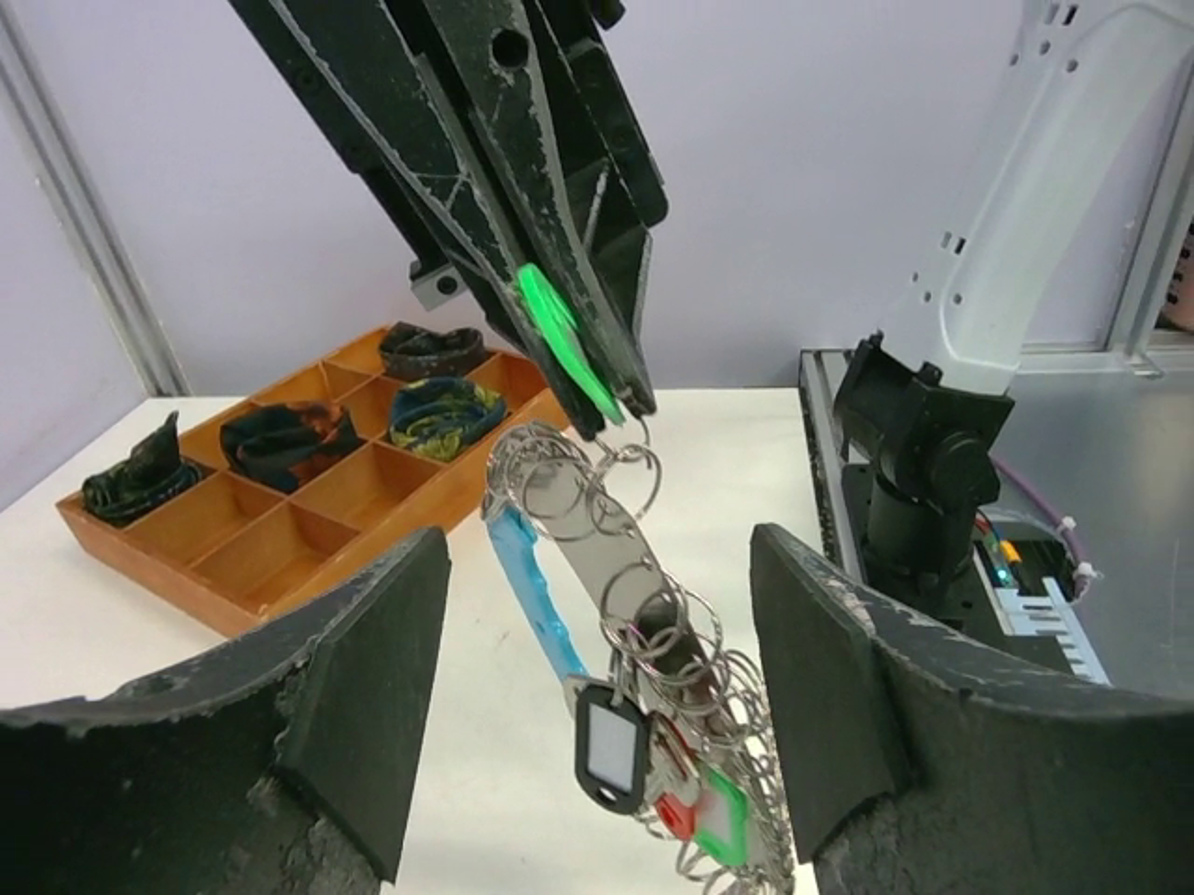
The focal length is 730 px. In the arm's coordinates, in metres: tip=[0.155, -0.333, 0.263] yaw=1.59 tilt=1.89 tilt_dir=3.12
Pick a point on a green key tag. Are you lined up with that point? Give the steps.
Green key tag: pixel (549, 312)
Going straight down, the gripper lands at: (596, 540)
Gap right in the image ≈ -0.002 m
Gap up in the image ≈ 0.005 m
Image right, in the arm's axes = (cos(yaw), sin(yaw)) = (cos(1.59), sin(1.59)) = (-0.019, 1.000)
Image up, in the arm's axes = (-sin(yaw), cos(yaw)) = (-1.000, -0.019)
Move = gap right × image right + gap up × image up = -0.002 × (-0.019, 1.000) + 0.005 × (-1.000, -0.019) = (-0.005, -0.002) m
New position = tip + move = (0.155, -0.333) + (-0.005, -0.002) = (0.150, -0.335) m
Length of the move = √((-0.005)² + (-0.002)²) = 0.005 m
Lined up (within 0.02 m)? 0.005 < 0.02, so yes
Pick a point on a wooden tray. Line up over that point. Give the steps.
Wooden tray: pixel (237, 550)
Going straight down, the gripper lands at: (596, 540)
Gap right in the image ≈ -0.279 m
Gap up in the image ≈ 0.273 m
Image right, in the arm's axes = (cos(yaw), sin(yaw)) = (cos(1.59), sin(1.59)) = (-0.019, 1.000)
Image up, in the arm's axes = (-sin(yaw), cos(yaw)) = (-1.000, -0.019)
Move = gap right × image right + gap up × image up = -0.279 × (-0.019, 1.000) + 0.273 × (-1.000, -0.019) = (-0.268, -0.284) m
New position = tip + move = (0.155, -0.333) + (-0.268, -0.284) = (-0.113, -0.617) m
Length of the move = √((-0.268)² + (-0.284)²) = 0.390 m
Lined up to begin with (within 0.02 m)? 0.390 ≥ 0.02, so no
